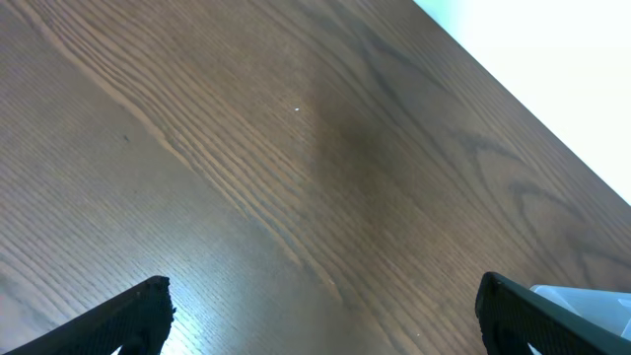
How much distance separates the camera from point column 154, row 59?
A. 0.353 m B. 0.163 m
A. 0.353 m
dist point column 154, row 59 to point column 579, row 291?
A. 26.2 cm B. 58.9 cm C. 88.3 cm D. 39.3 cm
B. 58.9 cm
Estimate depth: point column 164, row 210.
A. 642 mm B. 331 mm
B. 331 mm
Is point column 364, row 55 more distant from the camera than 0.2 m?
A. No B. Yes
B. Yes
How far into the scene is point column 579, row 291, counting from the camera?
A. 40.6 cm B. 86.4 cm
A. 40.6 cm
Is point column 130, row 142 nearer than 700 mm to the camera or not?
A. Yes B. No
A. Yes
